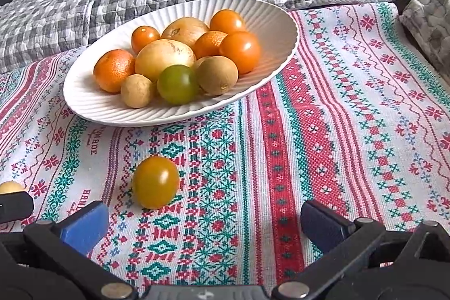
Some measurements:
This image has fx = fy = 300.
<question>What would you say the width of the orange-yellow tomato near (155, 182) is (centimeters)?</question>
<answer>About 2.9 cm.</answer>
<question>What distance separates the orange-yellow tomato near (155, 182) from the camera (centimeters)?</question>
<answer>17.2 cm from the camera.</answer>
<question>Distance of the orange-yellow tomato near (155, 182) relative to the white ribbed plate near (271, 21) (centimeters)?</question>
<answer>Best guess: 18.1 cm.</answer>
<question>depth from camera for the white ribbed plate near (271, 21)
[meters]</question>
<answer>0.258 m from the camera.</answer>
